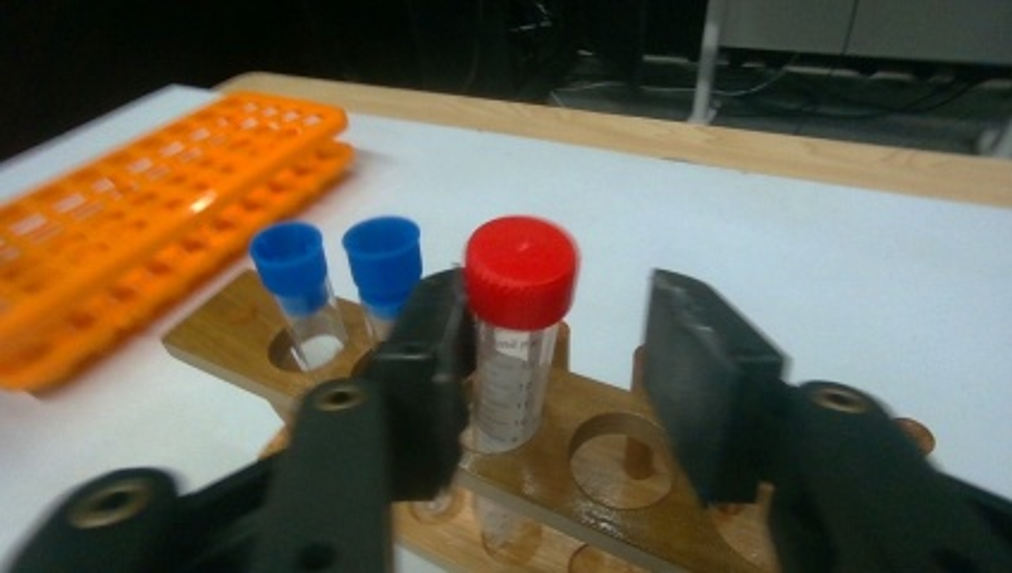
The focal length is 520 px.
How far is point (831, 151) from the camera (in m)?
0.379
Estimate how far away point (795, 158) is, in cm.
37.7
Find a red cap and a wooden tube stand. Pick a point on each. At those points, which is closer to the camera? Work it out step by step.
Red cap: at (521, 259), depth ≈ 7.6 cm
Wooden tube stand: at (593, 481), depth ≈ 11.1 cm
Compare the depths: 7.6 < 11.1
Answer: red cap
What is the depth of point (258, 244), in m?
0.119
